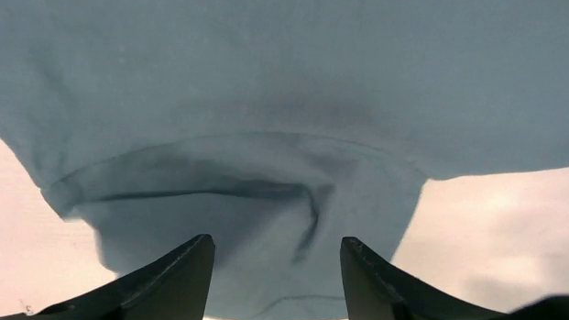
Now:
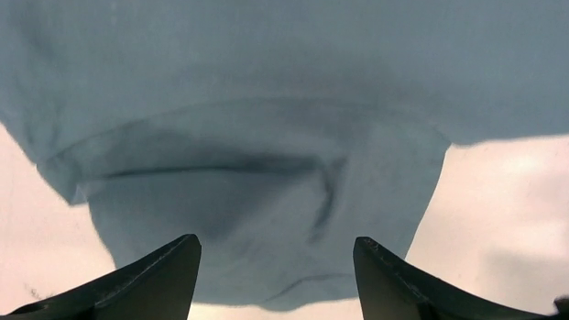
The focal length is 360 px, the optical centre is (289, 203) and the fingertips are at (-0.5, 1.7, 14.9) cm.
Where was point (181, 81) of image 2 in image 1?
[181, 114]
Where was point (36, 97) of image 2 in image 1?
[45, 127]
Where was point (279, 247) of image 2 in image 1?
[265, 266]
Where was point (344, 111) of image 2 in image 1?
[331, 145]
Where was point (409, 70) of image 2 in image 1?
[390, 110]
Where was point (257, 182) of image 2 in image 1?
[248, 206]
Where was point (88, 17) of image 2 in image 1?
[98, 58]
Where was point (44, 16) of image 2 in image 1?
[58, 56]
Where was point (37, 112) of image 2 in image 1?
[45, 141]
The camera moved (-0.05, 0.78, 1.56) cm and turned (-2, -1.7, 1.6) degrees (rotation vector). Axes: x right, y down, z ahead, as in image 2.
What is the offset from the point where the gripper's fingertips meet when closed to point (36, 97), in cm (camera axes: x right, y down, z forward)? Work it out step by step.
In image 1: (45, 127)
Lens distortion: small
Without the rotation = (45, 127) rotated by (2, 1.7, -1.6) degrees = (56, 122)
Shift in y = 122 - 97 = 25 px
Pixels from centre = 122 - 203 = -81 px
Depth = (focal length · move down - pixels from centre · move ahead) / shift = (360 · 0.78 - (-81) · 1.56) / 25 = (280.8 - (-126.36)) / 25 = 407.16 / 25 = 16.3 cm
Right of the camera ≈ -11.7 cm
Down from the camera ≈ -4.9 cm
Offset = (right, down, depth) - fingertips = (-11.7, -4.9, 16.3) - (-0.5, 1.7, 14.9) = (-11.2, -6.6, 1.4) cm
If I closed now, would that point be between the fingertips? no
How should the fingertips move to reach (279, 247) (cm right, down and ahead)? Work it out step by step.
In image 1: (265, 266)
Lens distortion: small
Without the rotation = (265, 266) rotated by (2, 1.7, -1.6) degrees = (277, 254)
Shift in y = 254 - 247 = 7 px, too small to triangulate
Depth ≈ 23.3 cm
Right of the camera = (x - centre x) · depth / focal length = (279 - 289) · 23.3 / 360 = -0.6 cm
Down from the camera = (y - centre y) · depth / focal length = (247 - 203) · 23.3 / 360 = 2.8 cm
Offset = (right, down, depth) - fingertips = (-0.6, 2.8, 23.3) - (-0.5, 1.7, 14.9) = (-0.1, 1.1, 8.4) cm
If I closed now, would that point be between the fingertips? no
